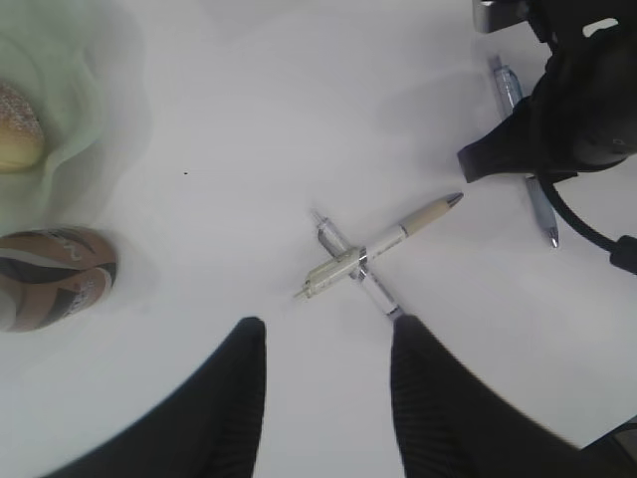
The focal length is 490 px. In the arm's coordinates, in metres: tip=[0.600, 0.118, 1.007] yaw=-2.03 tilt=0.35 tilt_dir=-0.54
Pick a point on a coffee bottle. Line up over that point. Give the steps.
Coffee bottle: at (56, 271)
Where the gripper would land: (314, 259)
Gap right in the image ≈ -0.142 m
Gap up in the image ≈ 0.001 m
Image right, in the arm's axes = (cos(yaw), sin(yaw)) = (cos(-2.03), sin(-2.03)) = (-0.443, -0.896)
Image up, in the arm's axes = (-sin(yaw), cos(yaw)) = (0.896, -0.443)
Move = gap right * image right + gap up * image up = -0.142 * (-0.443, -0.896) + 0.001 * (0.896, -0.443) = (0.064, 0.127) m
New position = tip + move = (0.600, 0.118) + (0.064, 0.127) = (0.664, 0.245) m
Length of the move = sqrt(0.064^2 + 0.127^2) = 0.142 m
Lined up before the move (within 0.02 m)? 0.142 >= 0.02, so no
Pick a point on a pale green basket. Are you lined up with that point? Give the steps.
Pale green basket: at (45, 34)
Where the gripper would land: (314, 259)
Gap right in the image ≈ -0.188 m
Gap up in the image ≈ 0.157 m
Image right, in the arm's axes = (cos(yaw), sin(yaw)) = (cos(-2.03), sin(-2.03)) = (-0.443, -0.896)
Image up, in the arm's axes = (-sin(yaw), cos(yaw)) = (0.896, -0.443)
Move = gap right * image right + gap up * image up = -0.188 * (-0.443, -0.896) + 0.157 * (0.896, -0.443) = (0.224, 0.099) m
New position = tip + move = (0.600, 0.118) + (0.224, 0.099) = (0.824, 0.217) m
Length of the move = sqrt(0.224^2 + 0.099^2) = 0.245 m
Lined up (within 0.02 m)? 0.245 >= 0.02, so no
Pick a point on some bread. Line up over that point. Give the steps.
Bread: at (21, 131)
Where the gripper would land: (314, 259)
Gap right in the image ≈ -0.186 m
Gap up in the image ≈ 0.084 m
Image right, in the arm's axes = (cos(yaw), sin(yaw)) = (cos(-2.03), sin(-2.03)) = (-0.443, -0.896)
Image up, in the arm's axes = (-sin(yaw), cos(yaw)) = (0.896, -0.443)
Move = gap right * image right + gap up * image up = -0.186 * (-0.443, -0.896) + 0.084 * (0.896, -0.443) = (0.158, 0.129) m
New position = tip + move = (0.600, 0.118) + (0.158, 0.129) = (0.758, 0.247) m
Length of the move = sqrt(0.158^2 + 0.129^2) = 0.204 m
Lined up before the move (within 0.02 m)? 0.204 >= 0.02, so no
